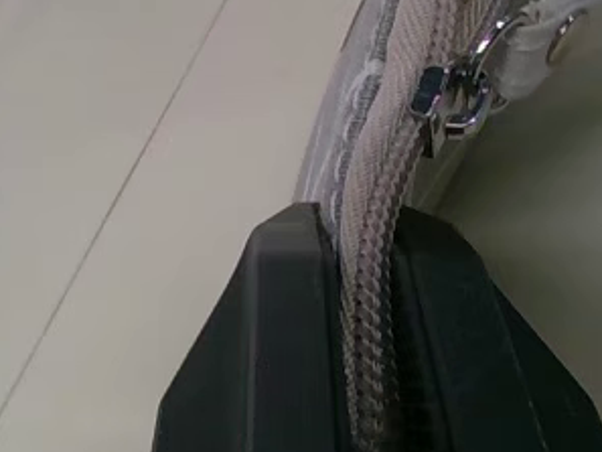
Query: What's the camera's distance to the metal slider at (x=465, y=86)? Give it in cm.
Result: ~8.6 cm
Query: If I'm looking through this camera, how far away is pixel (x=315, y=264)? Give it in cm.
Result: ~7.4 cm
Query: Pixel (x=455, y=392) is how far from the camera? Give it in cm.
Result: ~6.5 cm
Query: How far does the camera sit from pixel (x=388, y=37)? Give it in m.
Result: ~0.085 m
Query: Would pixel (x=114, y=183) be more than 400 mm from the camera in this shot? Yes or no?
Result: No
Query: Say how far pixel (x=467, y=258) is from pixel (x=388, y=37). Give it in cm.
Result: ~2.6 cm
